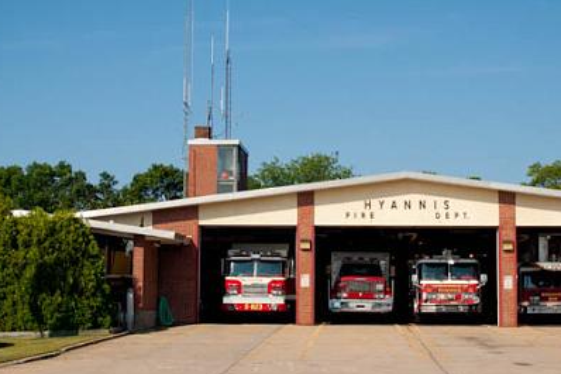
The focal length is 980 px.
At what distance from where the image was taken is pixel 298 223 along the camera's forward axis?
35471mm

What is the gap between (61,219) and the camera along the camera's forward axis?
28.6 meters

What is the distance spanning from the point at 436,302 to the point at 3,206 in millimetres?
15025

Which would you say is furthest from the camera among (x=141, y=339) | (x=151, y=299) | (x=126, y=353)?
(x=151, y=299)

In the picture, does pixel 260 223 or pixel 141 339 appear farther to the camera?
pixel 260 223

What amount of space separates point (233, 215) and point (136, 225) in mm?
3571

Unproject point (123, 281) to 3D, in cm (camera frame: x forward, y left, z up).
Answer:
(3186, 511, -307)

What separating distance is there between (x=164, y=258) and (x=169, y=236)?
11.1 ft

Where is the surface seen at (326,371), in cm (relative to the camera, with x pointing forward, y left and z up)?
(1888, -88, -355)

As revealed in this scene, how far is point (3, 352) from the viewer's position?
22013mm

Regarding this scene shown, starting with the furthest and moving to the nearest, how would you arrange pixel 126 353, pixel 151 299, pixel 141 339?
pixel 151 299
pixel 141 339
pixel 126 353

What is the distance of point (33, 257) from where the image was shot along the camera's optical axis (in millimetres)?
27920

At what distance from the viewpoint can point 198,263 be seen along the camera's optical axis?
35.1 m

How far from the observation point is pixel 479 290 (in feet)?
113

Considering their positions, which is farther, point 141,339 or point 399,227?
point 399,227

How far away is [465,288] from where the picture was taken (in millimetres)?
34237

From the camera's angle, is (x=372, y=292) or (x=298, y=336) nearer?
(x=298, y=336)

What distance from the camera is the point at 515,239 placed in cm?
3505

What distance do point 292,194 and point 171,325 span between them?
638 cm

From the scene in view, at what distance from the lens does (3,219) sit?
2871cm

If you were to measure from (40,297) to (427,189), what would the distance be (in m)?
14.6

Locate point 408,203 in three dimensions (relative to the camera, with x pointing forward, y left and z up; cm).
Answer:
(3548, -460, -61)

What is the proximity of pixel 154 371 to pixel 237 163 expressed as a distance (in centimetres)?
3727
